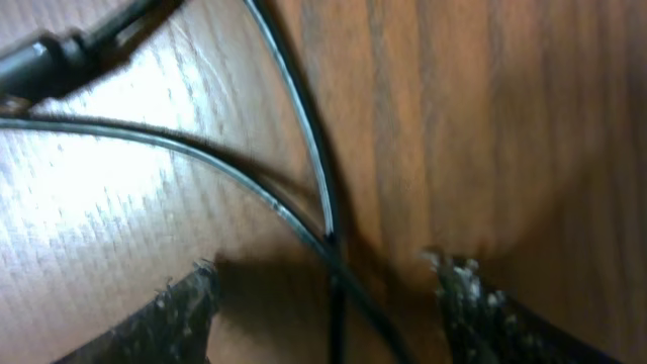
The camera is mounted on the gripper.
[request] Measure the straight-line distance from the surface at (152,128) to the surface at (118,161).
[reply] The estimated distance from the surface at (118,161) to the surface at (152,128) is 14 mm.
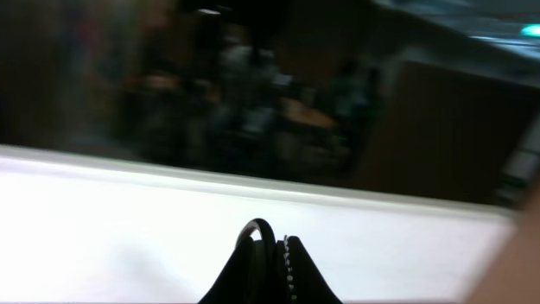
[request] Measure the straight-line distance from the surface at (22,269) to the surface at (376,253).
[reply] The estimated distance from the surface at (376,253) to the surface at (22,269) is 873 mm.
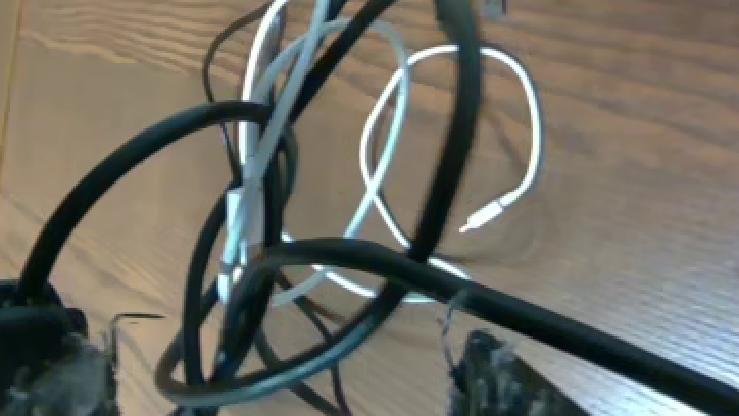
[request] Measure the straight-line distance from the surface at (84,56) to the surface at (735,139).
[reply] The estimated distance from the surface at (735,139) to the surface at (84,56) is 557 mm.
